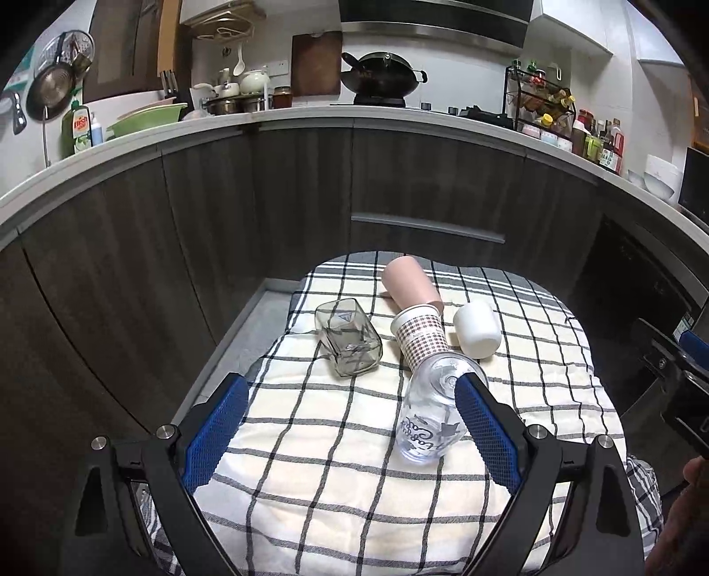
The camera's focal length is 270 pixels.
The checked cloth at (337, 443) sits 27.5 cm from the camera.
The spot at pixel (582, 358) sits 36.4 cm from the camera.
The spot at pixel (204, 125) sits 55.7 cm from the camera.
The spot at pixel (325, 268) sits 56.4 cm from the camera.
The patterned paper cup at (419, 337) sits 33.8 cm from the camera.
